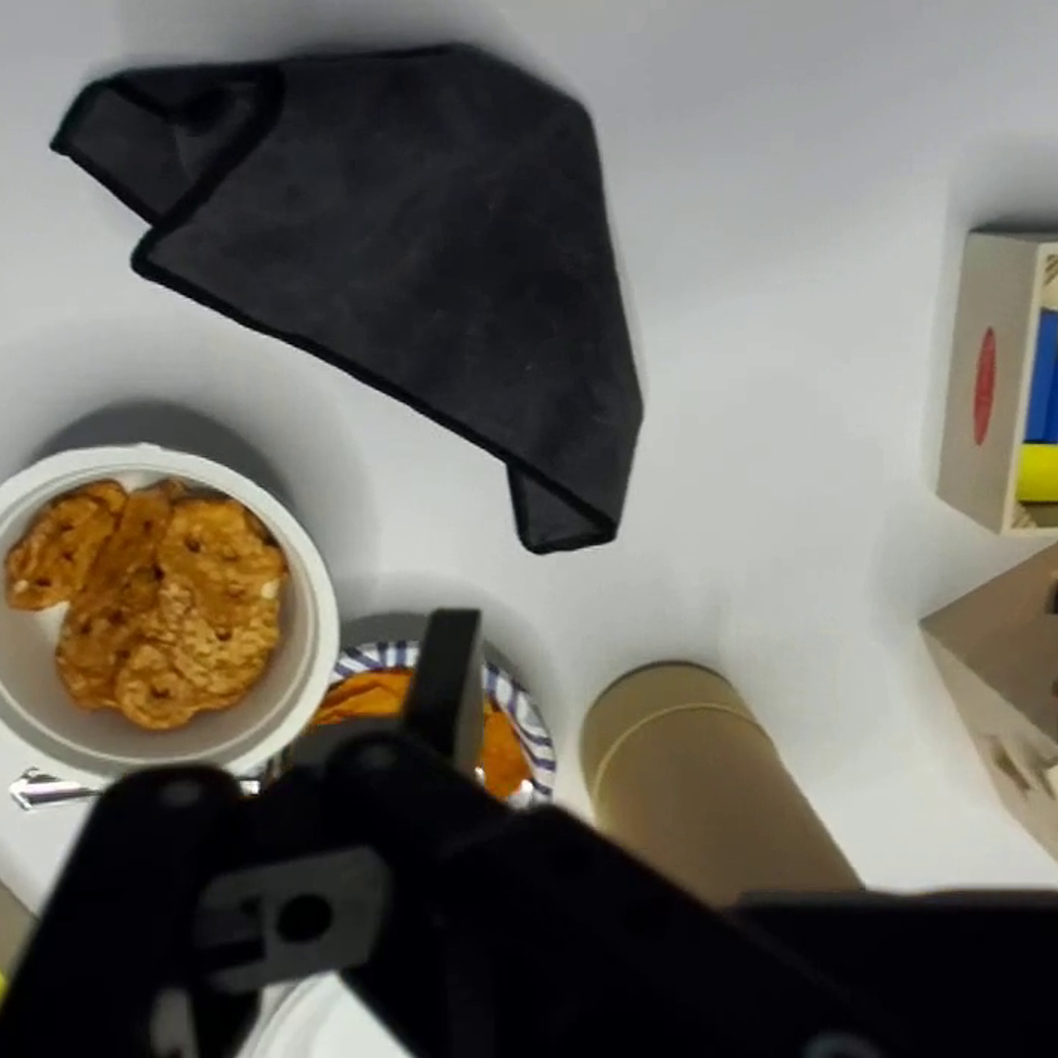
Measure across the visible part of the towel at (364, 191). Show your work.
Real span ≈ 22.6 cm
Endpoints: (186, 65), (639, 387)
Apparent span = √((639 − 186)² + (387 − 65)²) = 556 px
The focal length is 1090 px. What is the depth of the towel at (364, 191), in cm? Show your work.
Depth = focal length × real span / apparent span = 1090 × 22.6 / 556 = 44.3 cm
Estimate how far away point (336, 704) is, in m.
0.50
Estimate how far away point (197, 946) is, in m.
0.09
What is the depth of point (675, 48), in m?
0.47
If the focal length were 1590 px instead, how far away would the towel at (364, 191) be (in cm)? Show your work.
Depth = focal length × real span / apparent span = 1590 × 22.6 / 556 = 64.6 cm
